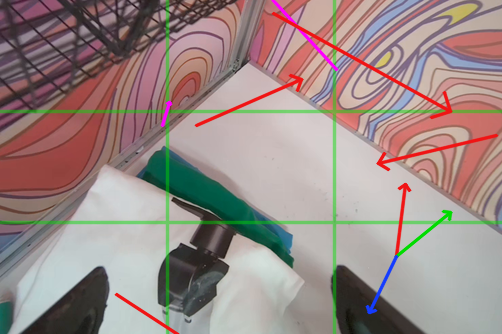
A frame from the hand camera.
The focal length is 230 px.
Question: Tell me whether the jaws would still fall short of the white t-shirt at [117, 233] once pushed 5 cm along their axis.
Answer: yes

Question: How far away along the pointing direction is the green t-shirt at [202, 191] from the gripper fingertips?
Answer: 17.8 cm

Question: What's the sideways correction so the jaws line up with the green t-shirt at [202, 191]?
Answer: 1.9 cm left

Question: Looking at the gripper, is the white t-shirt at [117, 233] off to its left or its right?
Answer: left

